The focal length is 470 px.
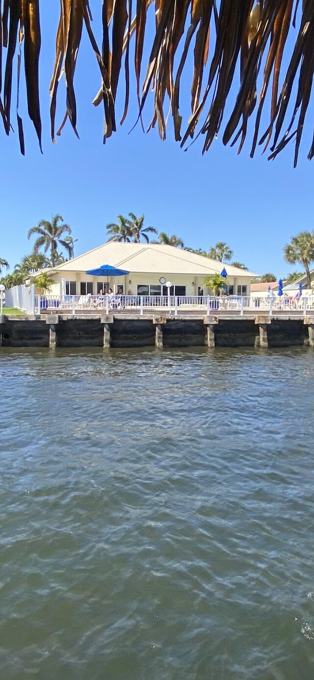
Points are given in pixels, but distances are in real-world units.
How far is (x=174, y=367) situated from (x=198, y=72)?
52.8 ft

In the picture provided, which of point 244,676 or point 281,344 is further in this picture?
point 281,344

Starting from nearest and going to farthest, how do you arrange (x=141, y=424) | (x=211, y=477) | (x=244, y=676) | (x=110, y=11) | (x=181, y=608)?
(x=110, y=11) < (x=244, y=676) < (x=181, y=608) < (x=211, y=477) < (x=141, y=424)

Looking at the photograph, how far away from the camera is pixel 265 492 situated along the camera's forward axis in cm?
621

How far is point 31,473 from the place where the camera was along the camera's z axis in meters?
6.77

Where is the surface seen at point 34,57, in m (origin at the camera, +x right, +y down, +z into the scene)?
(-0.35, -0.81, 1.34)

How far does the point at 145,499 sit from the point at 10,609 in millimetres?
2268

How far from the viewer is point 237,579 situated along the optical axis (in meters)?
4.46

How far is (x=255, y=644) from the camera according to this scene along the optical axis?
3.74m

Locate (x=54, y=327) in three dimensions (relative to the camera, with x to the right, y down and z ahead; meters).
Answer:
(-4.97, -0.60, 22.70)

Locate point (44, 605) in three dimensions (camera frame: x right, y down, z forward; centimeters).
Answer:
(-100, 236, 414)

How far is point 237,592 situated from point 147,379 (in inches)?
433

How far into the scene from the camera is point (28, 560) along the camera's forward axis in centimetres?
476

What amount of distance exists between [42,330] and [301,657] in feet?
68.2

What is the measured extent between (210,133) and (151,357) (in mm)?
18859

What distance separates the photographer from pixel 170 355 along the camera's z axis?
21.3 m

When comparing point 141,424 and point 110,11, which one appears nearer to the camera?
point 110,11

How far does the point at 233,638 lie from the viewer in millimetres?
3795

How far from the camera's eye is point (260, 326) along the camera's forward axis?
942 inches

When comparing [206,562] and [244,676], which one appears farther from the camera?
[206,562]

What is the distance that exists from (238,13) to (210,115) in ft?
1.00

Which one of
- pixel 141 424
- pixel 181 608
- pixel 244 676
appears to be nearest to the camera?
pixel 244 676

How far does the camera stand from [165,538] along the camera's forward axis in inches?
201
